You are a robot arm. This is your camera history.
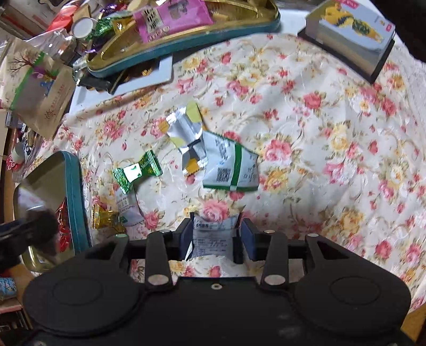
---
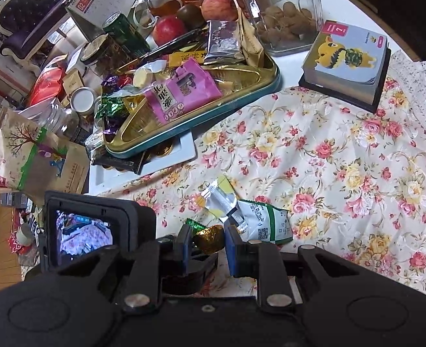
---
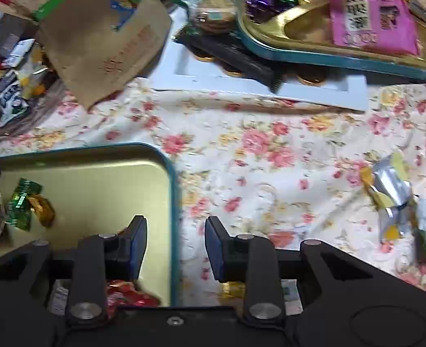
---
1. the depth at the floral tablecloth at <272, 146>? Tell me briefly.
The camera is 0.294 meters from the floral tablecloth at <272, 146>.
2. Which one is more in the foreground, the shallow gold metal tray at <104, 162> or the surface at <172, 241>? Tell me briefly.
Should be the surface at <172, 241>.
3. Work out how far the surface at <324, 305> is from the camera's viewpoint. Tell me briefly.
It's 0.060 meters away.
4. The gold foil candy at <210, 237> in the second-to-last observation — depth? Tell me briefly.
That's 0.135 meters.
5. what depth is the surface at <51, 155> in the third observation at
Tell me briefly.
0.293 meters from the camera.
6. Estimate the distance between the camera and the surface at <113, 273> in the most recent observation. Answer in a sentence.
The surface at <113, 273> in the most recent observation sits about 0.090 meters away.
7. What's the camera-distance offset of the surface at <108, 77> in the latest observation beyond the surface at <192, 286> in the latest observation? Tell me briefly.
Around 0.053 meters, I think.
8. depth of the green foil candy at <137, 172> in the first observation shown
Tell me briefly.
It's about 0.224 meters away.
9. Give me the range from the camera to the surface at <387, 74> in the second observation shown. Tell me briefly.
Approximately 0.283 meters.
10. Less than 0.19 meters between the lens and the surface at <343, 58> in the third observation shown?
no
